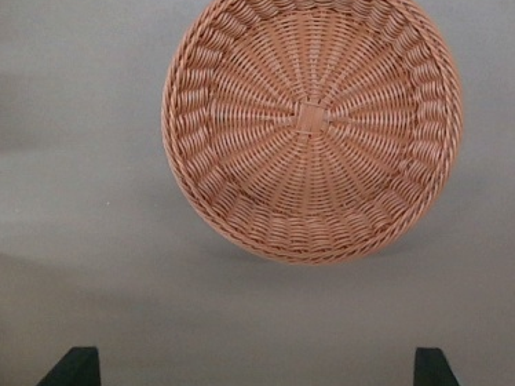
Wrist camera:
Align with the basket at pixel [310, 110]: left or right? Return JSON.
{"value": "right"}
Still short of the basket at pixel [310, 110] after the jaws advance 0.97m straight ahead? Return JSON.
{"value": false}
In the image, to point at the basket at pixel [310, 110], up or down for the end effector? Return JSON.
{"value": "up"}
